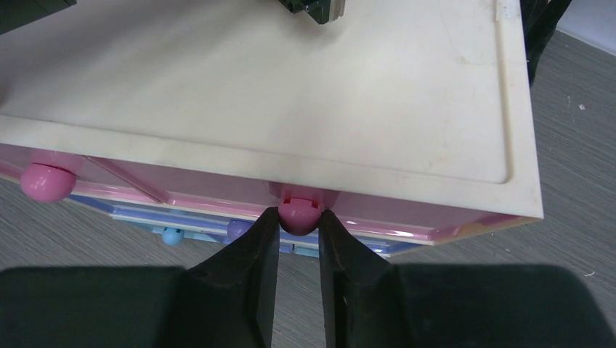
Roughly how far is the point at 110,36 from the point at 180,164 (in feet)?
0.192

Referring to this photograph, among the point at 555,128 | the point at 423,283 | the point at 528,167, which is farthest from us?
the point at 555,128

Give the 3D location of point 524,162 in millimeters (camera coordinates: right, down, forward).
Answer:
(75, -5, 106)

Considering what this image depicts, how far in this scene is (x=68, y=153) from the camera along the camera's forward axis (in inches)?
4.12

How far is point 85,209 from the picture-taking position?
0.328 meters

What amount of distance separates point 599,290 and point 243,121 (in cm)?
41.6

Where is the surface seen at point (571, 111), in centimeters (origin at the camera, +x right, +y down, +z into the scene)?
(33.5, -8.4, 39.0)

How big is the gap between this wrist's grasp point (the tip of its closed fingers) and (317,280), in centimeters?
18.9

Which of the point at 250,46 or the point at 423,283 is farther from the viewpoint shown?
the point at 250,46

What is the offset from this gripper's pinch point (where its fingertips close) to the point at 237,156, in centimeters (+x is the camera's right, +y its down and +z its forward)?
(-1.9, -2.5, -4.4)

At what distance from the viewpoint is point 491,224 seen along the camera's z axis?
0.120m

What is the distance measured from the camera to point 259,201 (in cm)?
15.5

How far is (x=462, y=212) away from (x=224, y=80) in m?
0.099

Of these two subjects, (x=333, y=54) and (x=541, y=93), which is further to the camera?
(x=541, y=93)

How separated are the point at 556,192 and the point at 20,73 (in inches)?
18.24

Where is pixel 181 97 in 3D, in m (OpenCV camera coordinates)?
(-0.043, -0.028, 0.110)

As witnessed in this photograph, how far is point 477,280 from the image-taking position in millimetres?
34

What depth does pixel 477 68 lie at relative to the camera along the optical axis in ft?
0.392

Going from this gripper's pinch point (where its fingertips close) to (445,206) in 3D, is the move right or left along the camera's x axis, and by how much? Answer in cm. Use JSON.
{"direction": "right", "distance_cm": 5.1}

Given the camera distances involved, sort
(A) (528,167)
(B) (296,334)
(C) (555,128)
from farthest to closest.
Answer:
(C) (555,128) → (B) (296,334) → (A) (528,167)

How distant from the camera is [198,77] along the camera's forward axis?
0.370 ft

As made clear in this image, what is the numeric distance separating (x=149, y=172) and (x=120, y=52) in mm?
45

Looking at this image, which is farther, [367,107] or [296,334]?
[296,334]

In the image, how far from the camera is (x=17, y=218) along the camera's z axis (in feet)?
1.058

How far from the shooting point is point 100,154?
104 millimetres

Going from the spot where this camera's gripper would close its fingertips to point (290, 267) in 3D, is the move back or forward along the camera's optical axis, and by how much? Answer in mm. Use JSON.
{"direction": "forward", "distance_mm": 171}

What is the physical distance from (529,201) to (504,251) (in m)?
0.280
